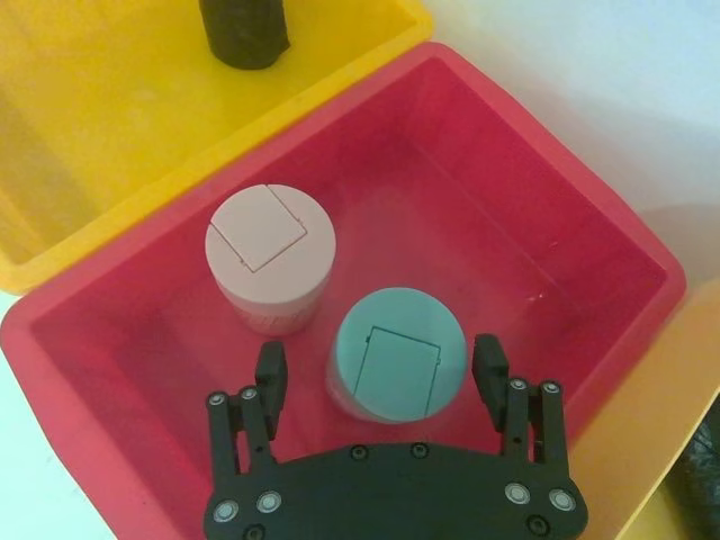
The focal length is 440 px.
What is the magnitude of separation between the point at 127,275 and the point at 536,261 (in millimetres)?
223

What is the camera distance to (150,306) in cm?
21.8

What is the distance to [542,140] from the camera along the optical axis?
0.223m

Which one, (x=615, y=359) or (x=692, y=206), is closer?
(x=615, y=359)

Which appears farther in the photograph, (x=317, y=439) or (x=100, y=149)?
(x=100, y=149)

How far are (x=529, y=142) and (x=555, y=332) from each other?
0.368 ft

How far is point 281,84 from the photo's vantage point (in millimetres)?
287

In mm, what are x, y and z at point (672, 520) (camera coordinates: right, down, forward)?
(166, 134, 235)

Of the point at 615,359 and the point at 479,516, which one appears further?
the point at 615,359

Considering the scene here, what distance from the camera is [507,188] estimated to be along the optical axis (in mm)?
251

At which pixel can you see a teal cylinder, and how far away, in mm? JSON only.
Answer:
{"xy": [397, 356], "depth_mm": 164}

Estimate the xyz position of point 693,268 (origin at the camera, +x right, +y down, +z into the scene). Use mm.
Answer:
(200, -1, 265)

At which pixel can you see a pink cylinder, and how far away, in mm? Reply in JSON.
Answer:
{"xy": [270, 253], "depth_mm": 168}

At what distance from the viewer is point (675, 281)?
20.6cm

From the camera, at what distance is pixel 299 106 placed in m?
0.207

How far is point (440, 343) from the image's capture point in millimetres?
172

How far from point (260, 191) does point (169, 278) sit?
71 mm

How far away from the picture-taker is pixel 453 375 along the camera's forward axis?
17.1cm

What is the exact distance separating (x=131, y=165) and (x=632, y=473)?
279 millimetres
